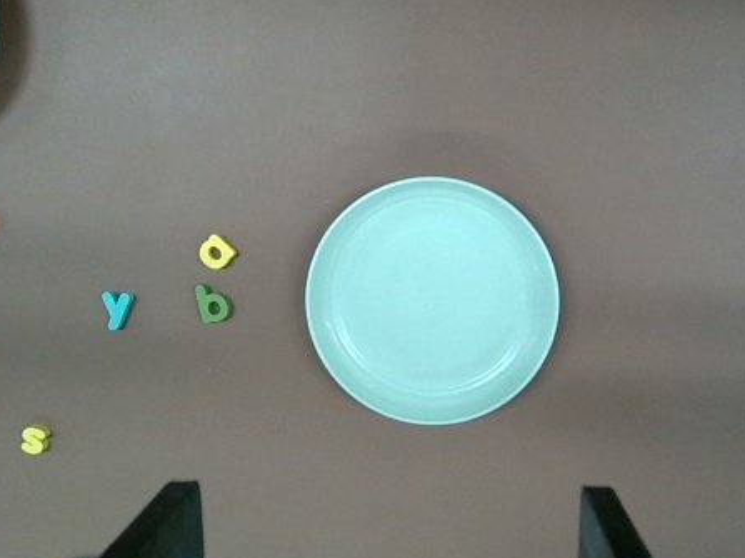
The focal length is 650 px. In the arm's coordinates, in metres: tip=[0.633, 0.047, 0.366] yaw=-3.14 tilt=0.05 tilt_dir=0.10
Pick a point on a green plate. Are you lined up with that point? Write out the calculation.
Green plate: at (432, 300)
Where the gripper would land: (445, 285)
Offset right in the picture ≈ -0.010 m
Offset up in the picture ≈ -0.012 m
Picture right, in the arm's axes = (cos(yaw), sin(yaw)) = (cos(-3.14), sin(-3.14)) = (-1.000, -0.002)
Picture up, in the arm's axes = (-sin(yaw), cos(yaw)) = (0.002, -1.000)
Move = offset right × picture right + offset up × picture up = -0.010 × (-1.000, -0.002) + (-0.012) × (0.002, -1.000) = (0.010, 0.012) m
Target = tip + move = (0.633, 0.047) + (0.010, 0.012) = (0.643, 0.059) m
Distance to move = √(0.010² + 0.012²) = 0.016 m
Lined up (within 0.02 m)? 0.016 < 0.02, so yes
